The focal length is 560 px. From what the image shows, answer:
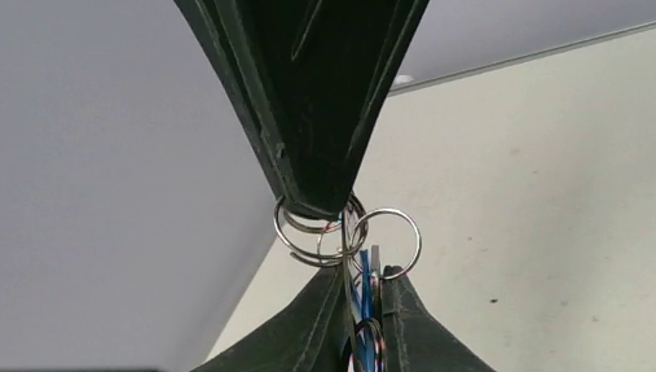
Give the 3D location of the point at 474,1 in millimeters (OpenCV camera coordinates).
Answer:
(222, -277, 837)

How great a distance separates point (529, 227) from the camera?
1.877ft

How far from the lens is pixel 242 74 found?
14.5 centimetres

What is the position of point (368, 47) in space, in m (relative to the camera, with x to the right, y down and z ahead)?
(0.010, -0.034, 0.141)

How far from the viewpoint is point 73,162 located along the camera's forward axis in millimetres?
736

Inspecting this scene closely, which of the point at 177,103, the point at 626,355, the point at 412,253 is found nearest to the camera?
the point at 626,355

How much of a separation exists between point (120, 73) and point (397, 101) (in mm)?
424

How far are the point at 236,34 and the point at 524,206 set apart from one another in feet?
1.72

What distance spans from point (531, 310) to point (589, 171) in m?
0.17

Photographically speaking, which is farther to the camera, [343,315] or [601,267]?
[601,267]

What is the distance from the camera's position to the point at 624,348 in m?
0.42

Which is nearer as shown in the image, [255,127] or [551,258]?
[255,127]

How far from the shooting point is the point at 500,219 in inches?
23.92

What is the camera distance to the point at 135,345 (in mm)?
773

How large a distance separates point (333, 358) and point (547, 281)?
0.48m

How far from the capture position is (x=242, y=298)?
842mm

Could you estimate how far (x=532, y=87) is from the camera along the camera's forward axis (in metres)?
0.73

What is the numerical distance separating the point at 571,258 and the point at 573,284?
0.102 ft

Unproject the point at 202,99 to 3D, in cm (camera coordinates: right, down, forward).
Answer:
(-18.5, -12.9, 87.2)

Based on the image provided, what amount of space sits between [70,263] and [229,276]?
234 mm

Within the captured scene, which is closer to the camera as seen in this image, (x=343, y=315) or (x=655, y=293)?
(x=343, y=315)

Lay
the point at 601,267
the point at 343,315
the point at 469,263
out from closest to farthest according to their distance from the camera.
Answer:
the point at 343,315 → the point at 601,267 → the point at 469,263

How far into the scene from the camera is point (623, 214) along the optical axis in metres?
0.51
